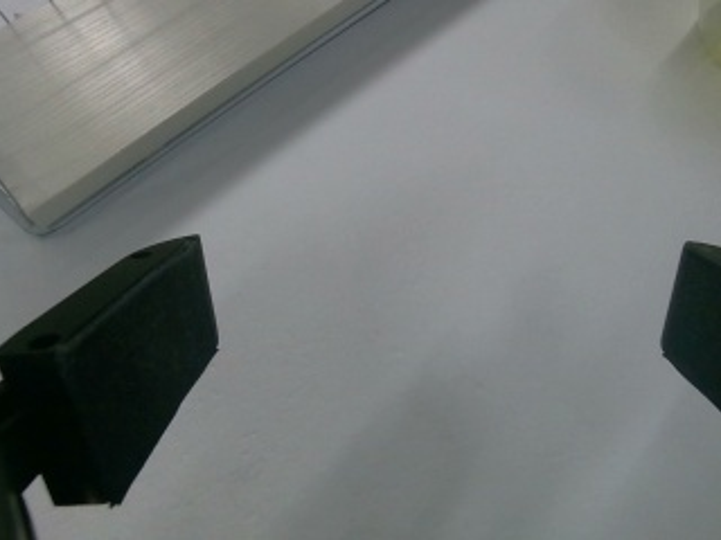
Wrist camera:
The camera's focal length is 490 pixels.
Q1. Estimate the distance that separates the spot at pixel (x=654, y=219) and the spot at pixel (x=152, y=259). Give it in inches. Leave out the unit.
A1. 6.5

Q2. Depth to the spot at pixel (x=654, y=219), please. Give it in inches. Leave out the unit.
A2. 6.6

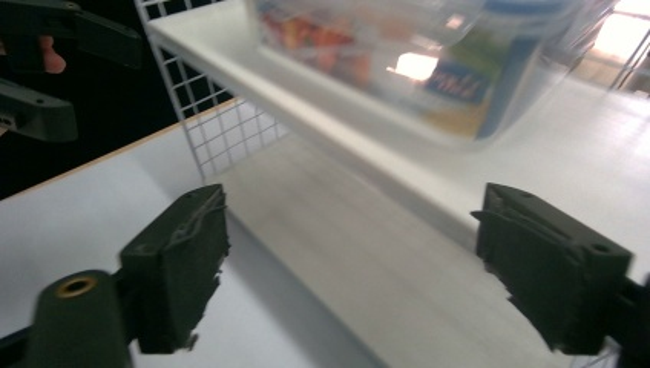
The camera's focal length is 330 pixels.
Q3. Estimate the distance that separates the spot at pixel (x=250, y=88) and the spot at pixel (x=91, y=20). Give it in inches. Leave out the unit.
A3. 4.4

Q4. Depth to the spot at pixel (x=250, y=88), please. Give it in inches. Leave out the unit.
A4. 8.0

